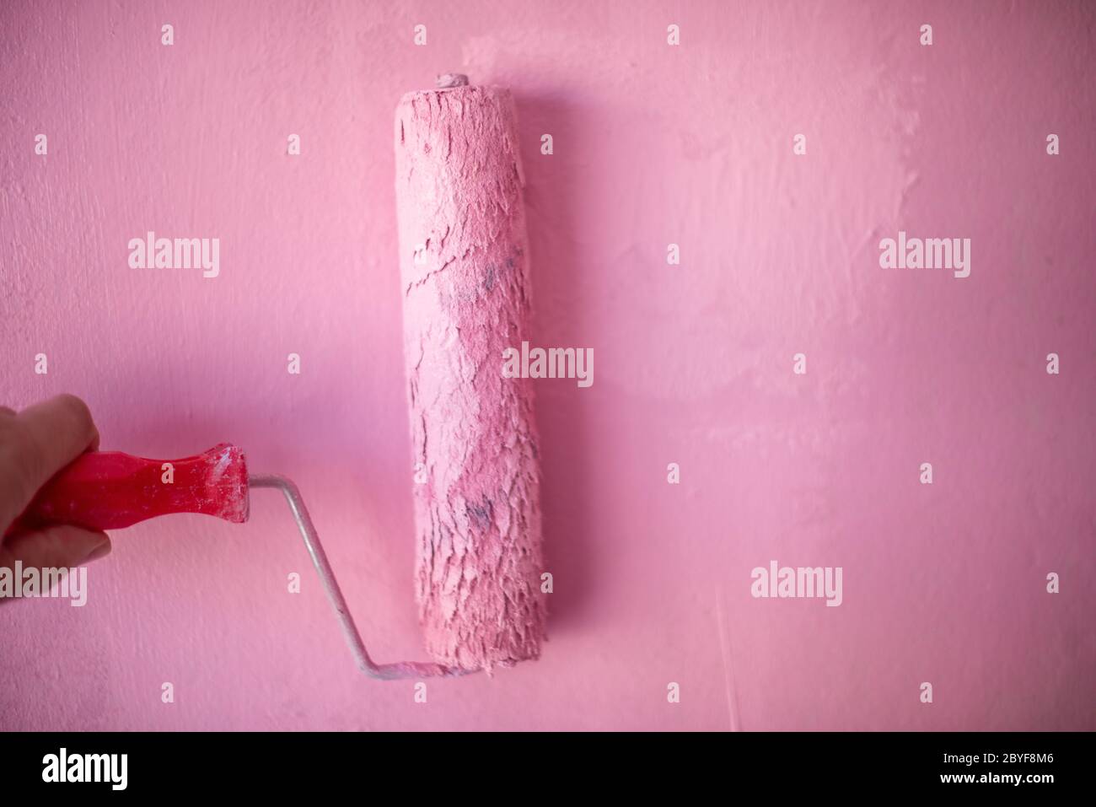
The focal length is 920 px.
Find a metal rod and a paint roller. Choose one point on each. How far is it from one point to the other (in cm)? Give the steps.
Metal rod: at (338, 592), depth ≈ 38.9 cm
Paint roller: at (442, 407), depth ≈ 37.2 cm
Difference across the image ≈ 9.0 cm
Depth difference = 38.9 - 37.2 = 1.7 cm
Straight-line distance = √(difference across the image² + depth difference²) = √(9.0² + 1.7²) = 9.2 cm
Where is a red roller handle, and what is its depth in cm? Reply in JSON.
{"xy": [142, 489], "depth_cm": 35.5}
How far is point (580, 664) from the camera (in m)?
0.42
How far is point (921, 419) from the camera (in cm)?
42.2
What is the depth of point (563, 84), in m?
0.41
